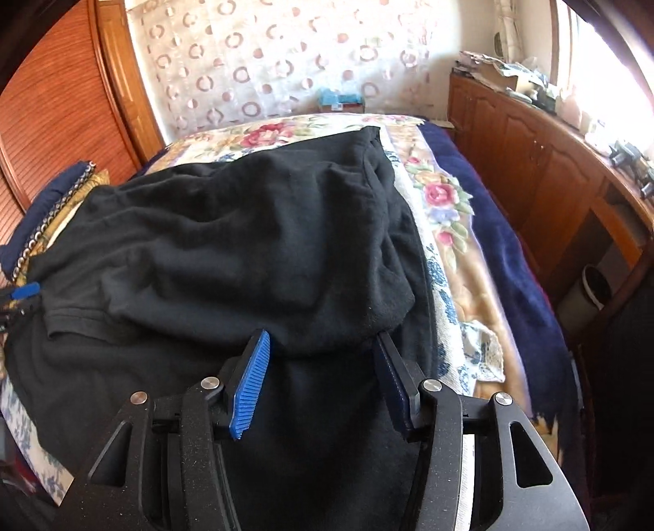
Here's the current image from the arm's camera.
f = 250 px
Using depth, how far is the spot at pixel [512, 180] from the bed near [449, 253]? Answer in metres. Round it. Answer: 0.99 metres
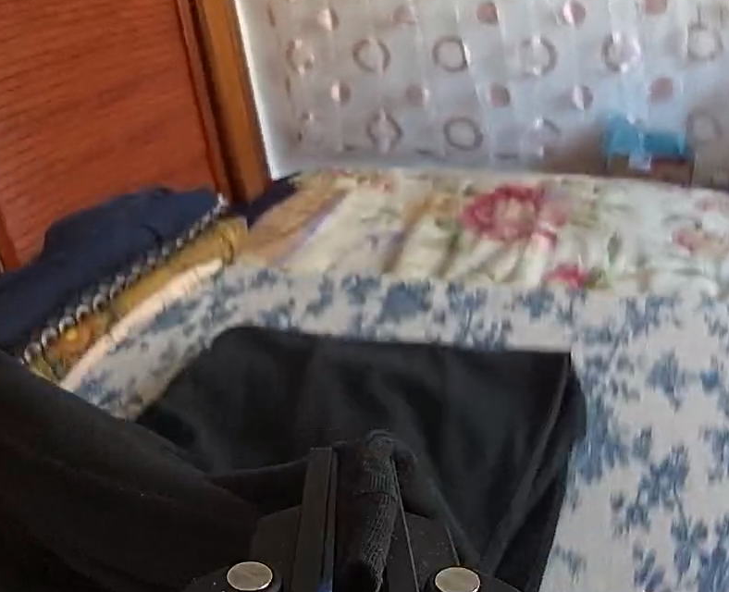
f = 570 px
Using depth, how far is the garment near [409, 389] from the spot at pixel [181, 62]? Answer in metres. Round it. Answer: 1.26 metres
